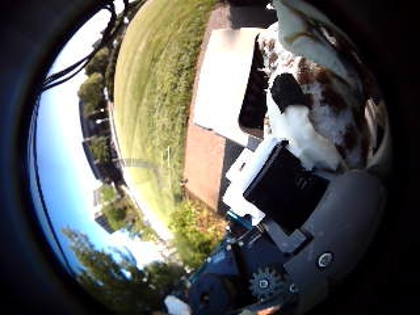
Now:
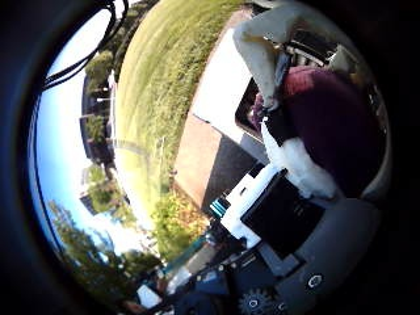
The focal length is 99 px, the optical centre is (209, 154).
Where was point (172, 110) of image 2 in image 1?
[172, 121]
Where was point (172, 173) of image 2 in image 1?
[183, 182]
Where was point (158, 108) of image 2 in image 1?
[157, 121]
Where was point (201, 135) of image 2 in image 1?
[205, 142]
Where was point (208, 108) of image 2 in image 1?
[208, 114]
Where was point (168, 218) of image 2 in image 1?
[186, 226]
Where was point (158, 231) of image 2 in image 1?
[178, 240]
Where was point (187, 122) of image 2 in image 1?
[189, 131]
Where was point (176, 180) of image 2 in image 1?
[188, 188]
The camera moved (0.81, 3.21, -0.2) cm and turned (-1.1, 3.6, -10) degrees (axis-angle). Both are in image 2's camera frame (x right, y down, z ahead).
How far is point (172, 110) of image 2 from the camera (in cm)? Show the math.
Match in image 1: (172, 121)
Lens distortion: small
With the camera's turn undone = (172, 121) rotated by (1.1, -3.6, 10) degrees = (171, 111)
Parallax in x = 171 - 172 = -1 px, too small to triangulate
Estimated depth: about 151.5 cm
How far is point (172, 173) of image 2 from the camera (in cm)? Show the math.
Match in image 1: (183, 182)
Lens distortion: small
With the camera's turn undone = (183, 182) rotated by (1.1, -3.6, 10) degrees = (172, 175)
Parallax in y = 175 - 173 = 2 px, too small to triangulate
Estimated depth: about 204.0 cm
